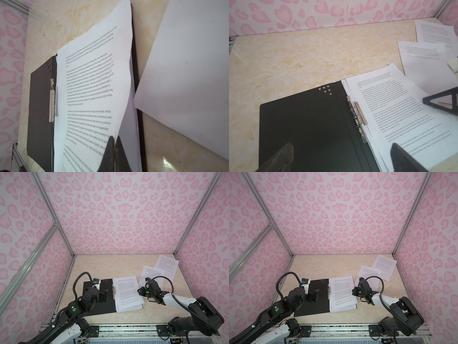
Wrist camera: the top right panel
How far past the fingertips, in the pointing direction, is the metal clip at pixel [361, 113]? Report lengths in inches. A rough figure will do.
Approximately 7 inches.
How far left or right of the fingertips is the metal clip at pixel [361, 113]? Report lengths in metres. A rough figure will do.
It's 0.06 metres right.
